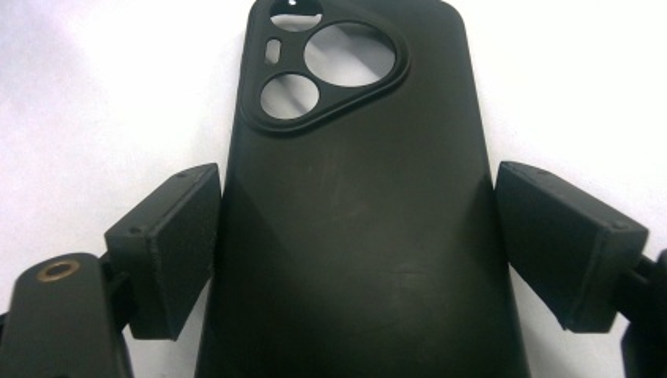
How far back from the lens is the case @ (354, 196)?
From the lens, the case @ (354, 196) is about 3.4 inches away.

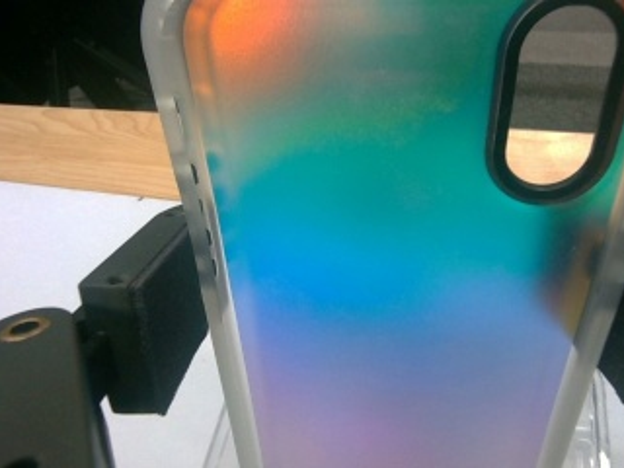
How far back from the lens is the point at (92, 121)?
From the lens, the point at (92, 121) is about 15.7 inches away.

